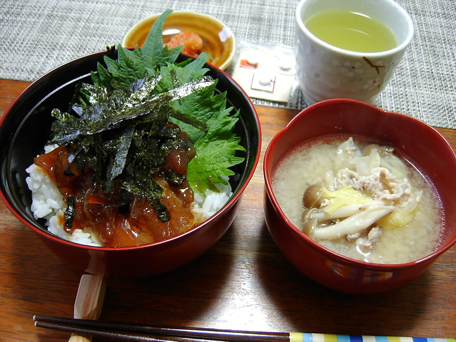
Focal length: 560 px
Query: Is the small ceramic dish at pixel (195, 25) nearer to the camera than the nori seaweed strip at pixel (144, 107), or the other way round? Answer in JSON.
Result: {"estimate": "nori seaweed strip"}
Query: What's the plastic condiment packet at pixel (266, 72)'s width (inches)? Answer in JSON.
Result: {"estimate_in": 1.7}
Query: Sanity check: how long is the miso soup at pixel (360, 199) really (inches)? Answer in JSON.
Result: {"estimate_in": 3.8}
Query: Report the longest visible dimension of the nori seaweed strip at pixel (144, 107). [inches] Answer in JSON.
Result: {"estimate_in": 3.1}
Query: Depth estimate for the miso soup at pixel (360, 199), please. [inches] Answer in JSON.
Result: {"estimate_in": 12.1}
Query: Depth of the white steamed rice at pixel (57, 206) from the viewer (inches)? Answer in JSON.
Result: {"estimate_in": 12.1}
